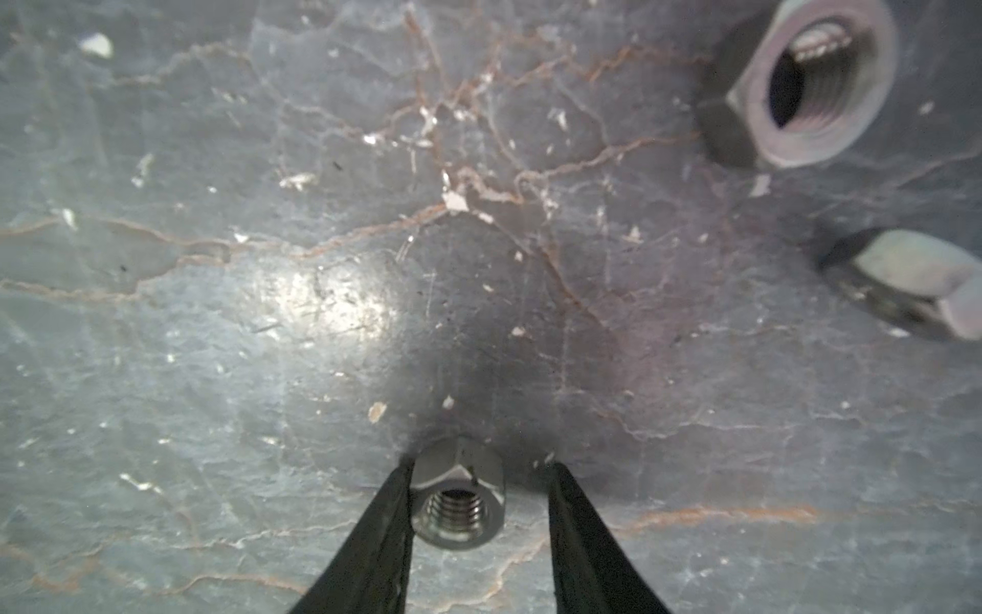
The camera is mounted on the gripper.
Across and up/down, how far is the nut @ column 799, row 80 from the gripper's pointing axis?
0.061 metres to the right and 0.092 metres up.
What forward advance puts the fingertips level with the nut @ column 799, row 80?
0.013 metres.
